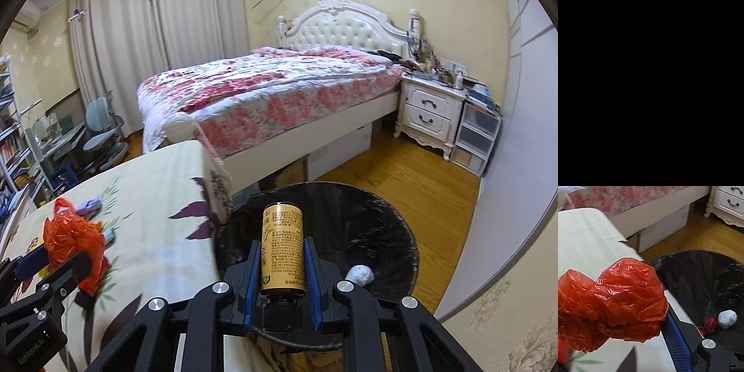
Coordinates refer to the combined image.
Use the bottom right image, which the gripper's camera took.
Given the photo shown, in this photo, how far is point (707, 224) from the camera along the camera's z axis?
5.764ft

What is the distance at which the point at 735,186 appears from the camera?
1.504 metres

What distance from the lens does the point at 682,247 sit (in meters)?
1.428

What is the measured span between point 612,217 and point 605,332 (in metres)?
0.791

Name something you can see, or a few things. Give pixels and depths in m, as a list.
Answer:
- red scrap [709, 324]: 0.399 m
- crumpled red plastic bag [612, 303]: 0.094 m

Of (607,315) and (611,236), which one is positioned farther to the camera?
(611,236)

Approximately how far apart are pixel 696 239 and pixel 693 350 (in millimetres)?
1545

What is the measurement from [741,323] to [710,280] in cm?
12.8

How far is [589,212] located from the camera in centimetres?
36.6

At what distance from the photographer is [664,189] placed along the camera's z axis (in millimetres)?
1032

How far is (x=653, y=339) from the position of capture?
194 mm

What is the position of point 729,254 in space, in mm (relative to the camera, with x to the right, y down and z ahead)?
(649, -182, 1461)

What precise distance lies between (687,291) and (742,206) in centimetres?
154.0

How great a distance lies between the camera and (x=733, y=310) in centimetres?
44.0

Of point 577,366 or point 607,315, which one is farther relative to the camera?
point 577,366

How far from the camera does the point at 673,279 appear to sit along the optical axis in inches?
16.57

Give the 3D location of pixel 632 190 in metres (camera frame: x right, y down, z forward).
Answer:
(-0.076, -0.406, 0.817)

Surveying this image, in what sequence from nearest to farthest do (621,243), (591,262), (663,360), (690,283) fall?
1. (663,360)
2. (591,262)
3. (621,243)
4. (690,283)
